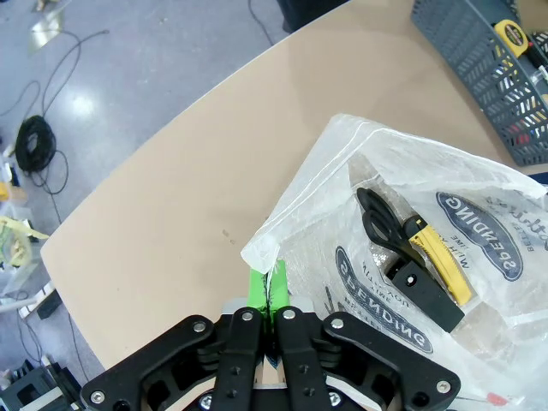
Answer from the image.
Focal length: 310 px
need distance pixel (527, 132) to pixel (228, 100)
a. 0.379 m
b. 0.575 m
a
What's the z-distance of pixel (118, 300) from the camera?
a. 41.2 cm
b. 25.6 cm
a
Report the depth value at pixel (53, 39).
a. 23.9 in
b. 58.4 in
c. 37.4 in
b
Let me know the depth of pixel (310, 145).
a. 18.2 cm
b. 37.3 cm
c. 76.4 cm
b
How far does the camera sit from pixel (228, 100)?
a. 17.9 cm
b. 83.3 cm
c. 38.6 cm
c
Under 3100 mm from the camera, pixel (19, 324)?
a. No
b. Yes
b
